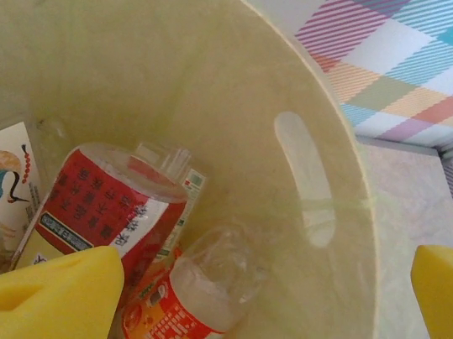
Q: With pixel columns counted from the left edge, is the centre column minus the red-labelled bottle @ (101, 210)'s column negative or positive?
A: positive
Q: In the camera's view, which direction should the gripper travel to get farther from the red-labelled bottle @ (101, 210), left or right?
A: right
